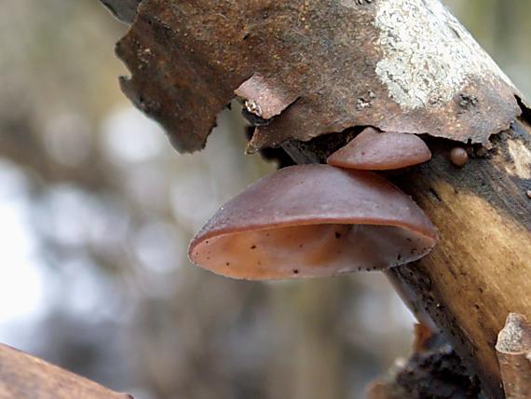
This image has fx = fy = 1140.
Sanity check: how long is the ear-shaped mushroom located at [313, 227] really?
3.8 centimeters end to end.
